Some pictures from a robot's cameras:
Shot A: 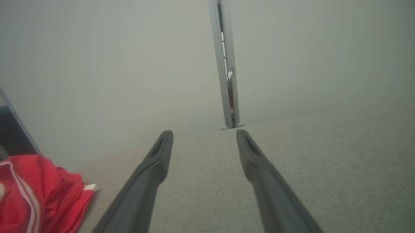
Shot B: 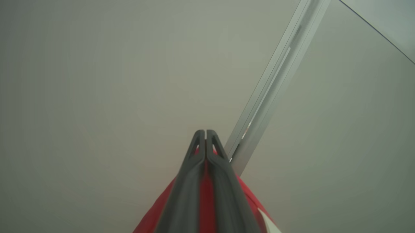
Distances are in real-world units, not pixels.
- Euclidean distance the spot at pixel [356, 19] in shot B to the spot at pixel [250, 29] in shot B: 31.5 cm
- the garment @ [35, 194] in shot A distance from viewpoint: 20.6 cm
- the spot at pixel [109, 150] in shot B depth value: 31.1 cm
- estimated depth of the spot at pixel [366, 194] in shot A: 20.4 cm
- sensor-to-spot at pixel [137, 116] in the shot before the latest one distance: 69.9 cm
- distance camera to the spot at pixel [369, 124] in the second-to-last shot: 36.0 cm
